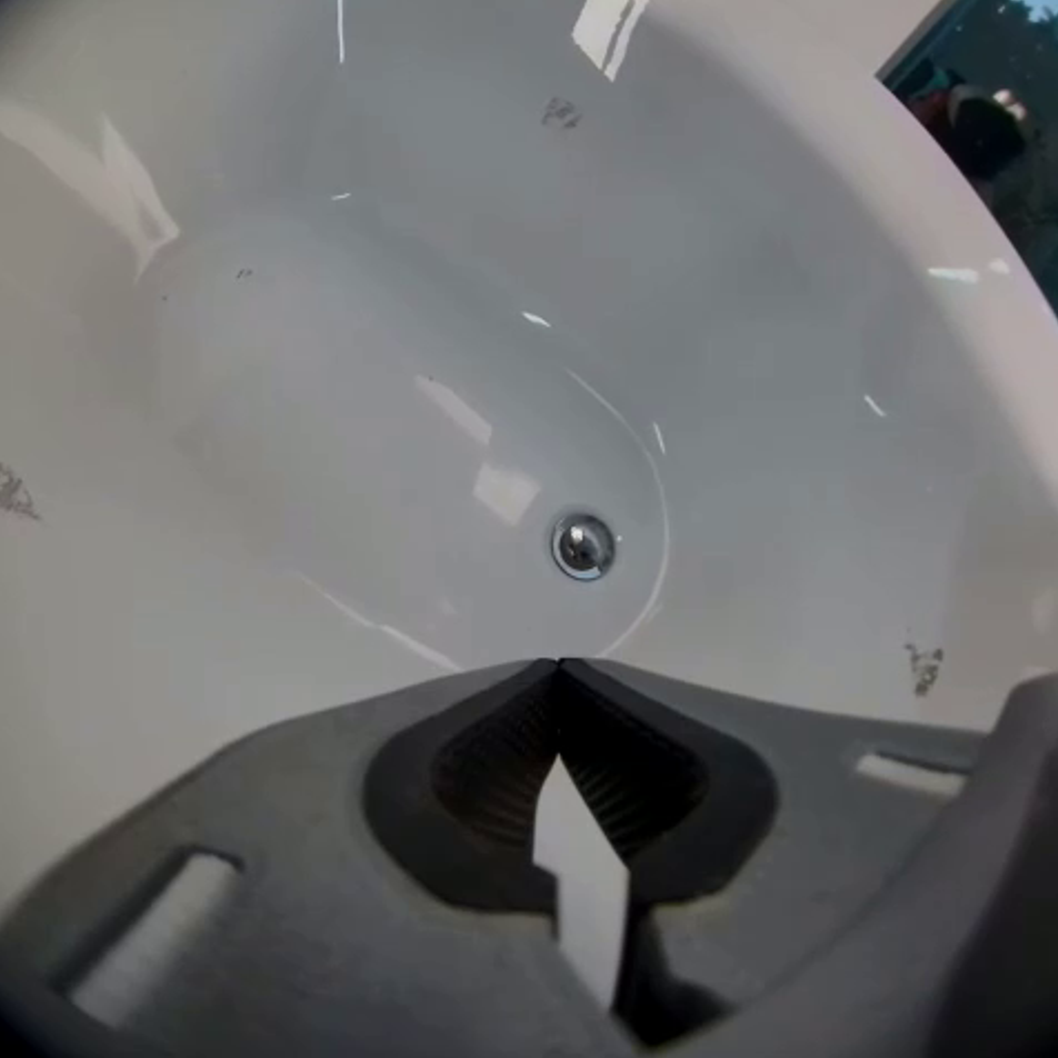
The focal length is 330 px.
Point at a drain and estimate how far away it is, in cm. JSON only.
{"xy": [583, 543], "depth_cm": 34.6}
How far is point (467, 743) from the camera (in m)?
0.06
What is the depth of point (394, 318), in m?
0.33
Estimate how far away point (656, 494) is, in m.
0.38
